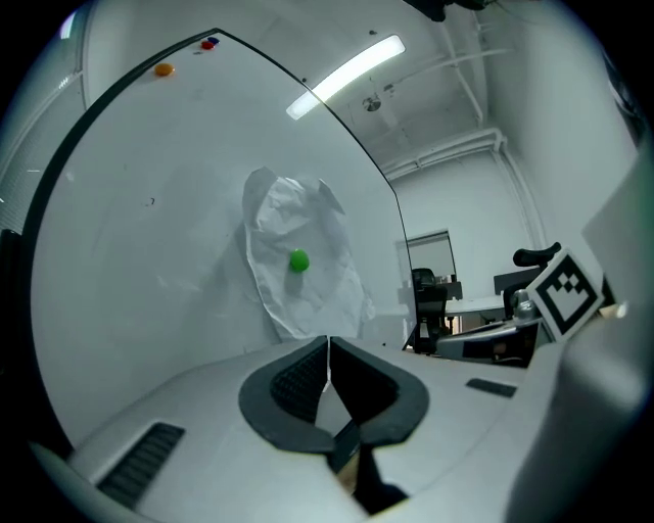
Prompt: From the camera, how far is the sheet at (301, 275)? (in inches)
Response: around 8.0 in

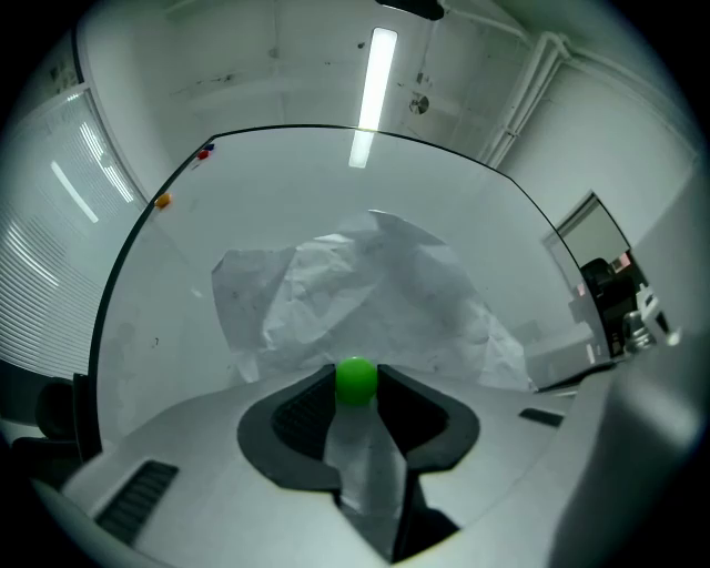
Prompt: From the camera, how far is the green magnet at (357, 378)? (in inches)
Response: around 4.1 in

